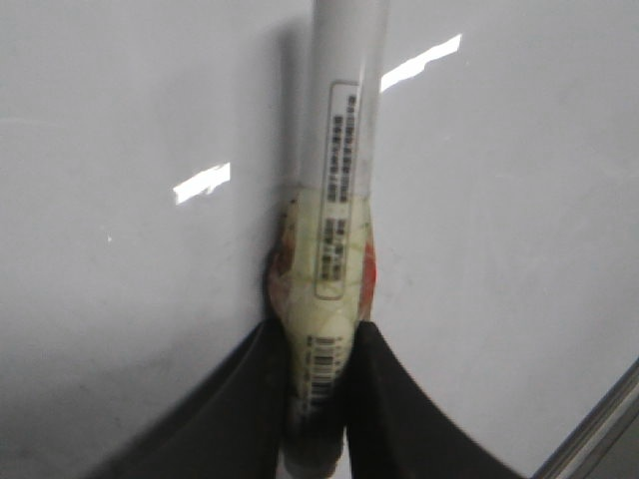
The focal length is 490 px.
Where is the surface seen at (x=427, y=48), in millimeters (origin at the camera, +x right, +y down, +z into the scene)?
(26, -42, 121)

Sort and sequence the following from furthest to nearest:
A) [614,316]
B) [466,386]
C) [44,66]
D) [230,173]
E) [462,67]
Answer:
[614,316] > [466,386] > [462,67] > [230,173] > [44,66]

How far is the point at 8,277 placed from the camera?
8.5 centimetres

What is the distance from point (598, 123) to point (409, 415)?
13.2 cm

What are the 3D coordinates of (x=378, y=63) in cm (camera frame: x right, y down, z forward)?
(1.1, -2.9, 9.0)

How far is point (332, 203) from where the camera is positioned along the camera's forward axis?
0.091 metres

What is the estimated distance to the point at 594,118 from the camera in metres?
0.162

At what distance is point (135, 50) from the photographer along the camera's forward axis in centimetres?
8.8

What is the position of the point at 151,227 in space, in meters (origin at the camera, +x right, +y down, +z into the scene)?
(-0.033, 0.001, 0.097)

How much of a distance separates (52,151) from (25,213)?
12mm

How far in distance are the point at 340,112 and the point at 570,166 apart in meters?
0.105

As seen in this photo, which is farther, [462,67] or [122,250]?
[462,67]

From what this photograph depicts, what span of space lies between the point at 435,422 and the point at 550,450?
0.462 ft

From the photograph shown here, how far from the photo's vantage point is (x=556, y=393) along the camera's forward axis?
7.06 inches

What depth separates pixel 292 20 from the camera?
0.336 feet

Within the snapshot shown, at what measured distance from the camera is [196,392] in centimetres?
11.0

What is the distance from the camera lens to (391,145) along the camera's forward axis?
0.395ft

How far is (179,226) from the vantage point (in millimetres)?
100

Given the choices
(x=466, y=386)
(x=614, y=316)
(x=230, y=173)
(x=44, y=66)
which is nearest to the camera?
(x=44, y=66)

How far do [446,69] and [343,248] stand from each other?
6.1 centimetres

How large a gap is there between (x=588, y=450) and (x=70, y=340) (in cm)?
18.7

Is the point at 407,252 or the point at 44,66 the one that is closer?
the point at 44,66

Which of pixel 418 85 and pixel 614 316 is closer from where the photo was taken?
pixel 418 85
